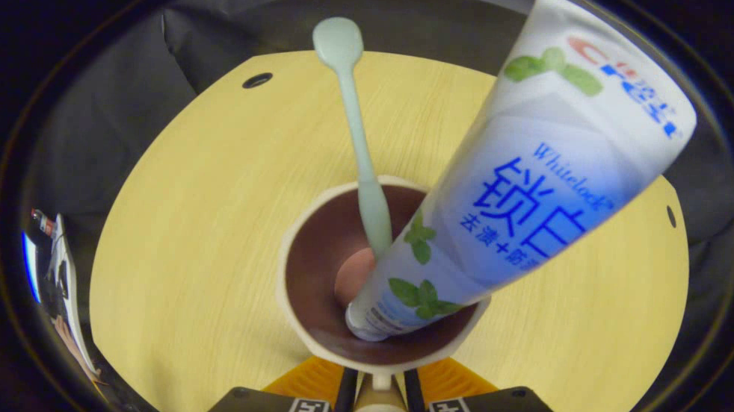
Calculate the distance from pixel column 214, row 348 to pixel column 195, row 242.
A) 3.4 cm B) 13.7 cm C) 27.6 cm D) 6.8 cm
B)

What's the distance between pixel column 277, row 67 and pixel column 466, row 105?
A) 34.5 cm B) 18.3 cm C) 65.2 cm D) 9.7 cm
A)

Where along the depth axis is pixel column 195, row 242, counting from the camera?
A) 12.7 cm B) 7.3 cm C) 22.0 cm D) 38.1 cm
C)

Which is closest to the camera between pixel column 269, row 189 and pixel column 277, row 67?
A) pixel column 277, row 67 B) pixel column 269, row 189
B)

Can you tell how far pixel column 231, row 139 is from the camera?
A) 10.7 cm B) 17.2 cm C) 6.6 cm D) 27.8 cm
D)

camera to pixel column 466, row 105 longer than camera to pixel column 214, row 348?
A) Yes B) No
A)

